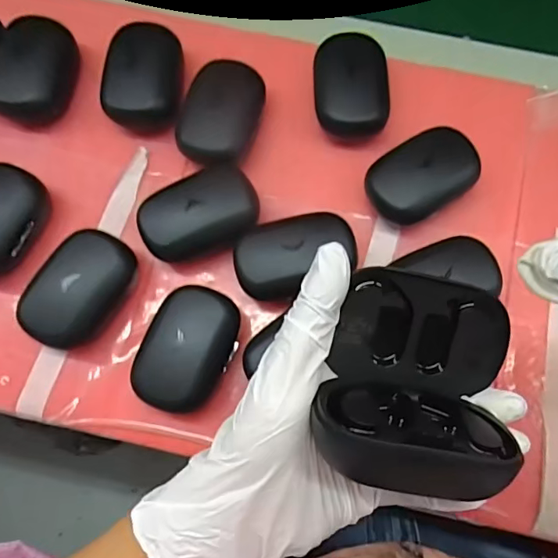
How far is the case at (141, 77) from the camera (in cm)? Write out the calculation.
Endpoints: (140, 21), (140, 133)
Actual size: about 8.9 cm
Size in the image = 133 - 21 = 112 px
Focal length: about 490 px
Depth = focal length * actual size / size in the image = 490 * 8.9 / 112 = 38.9 cm
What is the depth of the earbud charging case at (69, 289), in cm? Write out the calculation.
Endpoints: (118, 238), (36, 340)
Actual size: about 9.3 cm
Size in the image = sqrt((118 - 36)^2 + (340 - 238)^2) = 131 px
Depth = focal length * actual size / size in the image = 490 * 9.3 / 131 = 34.8 cm
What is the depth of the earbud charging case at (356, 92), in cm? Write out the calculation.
Endpoints: (352, 32), (352, 140)
Actual size: about 8.5 cm
Size in the image = 140 - 32 = 108 px
Depth = focal length * actual size / size in the image = 490 * 8.5 / 108 = 38.6 cm
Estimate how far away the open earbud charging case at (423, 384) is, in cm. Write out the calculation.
Endpoints: (417, 273), (417, 495)
Actual size: about 9.7 cm
Size in the image = 495 - 273 = 222 px
Depth = focal length * actual size / size in the image = 490 * 9.7 / 222 = 21.4 cm
